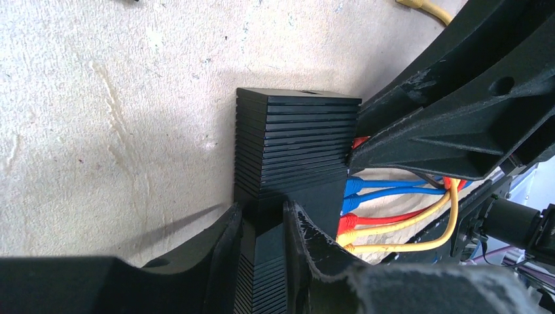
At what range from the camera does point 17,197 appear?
10.1cm

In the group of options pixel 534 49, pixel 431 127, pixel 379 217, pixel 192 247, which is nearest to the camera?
pixel 192 247

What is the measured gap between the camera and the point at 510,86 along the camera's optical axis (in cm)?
12.2

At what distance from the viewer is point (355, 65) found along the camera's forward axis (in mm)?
188

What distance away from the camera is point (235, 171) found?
151mm

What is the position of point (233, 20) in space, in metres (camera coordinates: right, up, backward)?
(-0.023, 0.065, -0.130)

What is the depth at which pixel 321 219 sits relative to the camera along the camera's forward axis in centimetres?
17.0

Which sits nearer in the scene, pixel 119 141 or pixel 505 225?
pixel 119 141

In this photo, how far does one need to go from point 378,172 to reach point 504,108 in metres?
0.11

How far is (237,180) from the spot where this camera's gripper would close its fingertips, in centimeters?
2.1

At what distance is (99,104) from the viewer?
0.11 meters

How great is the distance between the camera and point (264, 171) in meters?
0.13

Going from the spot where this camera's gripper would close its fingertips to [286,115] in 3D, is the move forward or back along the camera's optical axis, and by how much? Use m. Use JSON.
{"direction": "back", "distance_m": 0.018}

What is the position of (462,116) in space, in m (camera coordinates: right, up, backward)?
(0.092, 0.022, -0.141)

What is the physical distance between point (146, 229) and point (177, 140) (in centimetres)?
4.6

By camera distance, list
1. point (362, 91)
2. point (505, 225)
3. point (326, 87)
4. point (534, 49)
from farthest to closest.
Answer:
point (505, 225)
point (362, 91)
point (326, 87)
point (534, 49)

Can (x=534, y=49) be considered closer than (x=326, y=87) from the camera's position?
Yes

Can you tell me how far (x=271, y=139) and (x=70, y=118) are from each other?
0.08 metres

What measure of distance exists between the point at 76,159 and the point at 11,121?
2.3cm

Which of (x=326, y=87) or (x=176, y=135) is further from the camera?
(x=326, y=87)

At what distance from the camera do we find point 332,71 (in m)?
0.18

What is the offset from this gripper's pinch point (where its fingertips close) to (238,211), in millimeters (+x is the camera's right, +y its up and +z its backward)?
(-11, 1, 23)

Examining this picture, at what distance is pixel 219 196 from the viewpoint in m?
0.15

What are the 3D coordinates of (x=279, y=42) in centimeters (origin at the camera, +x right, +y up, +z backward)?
(-0.2, 6.2, -14.8)

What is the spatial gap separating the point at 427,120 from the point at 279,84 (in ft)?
0.26

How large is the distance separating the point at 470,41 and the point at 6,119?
198 millimetres

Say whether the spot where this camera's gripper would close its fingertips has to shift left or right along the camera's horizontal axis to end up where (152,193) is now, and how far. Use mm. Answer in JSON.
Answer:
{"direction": "left", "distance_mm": 52}
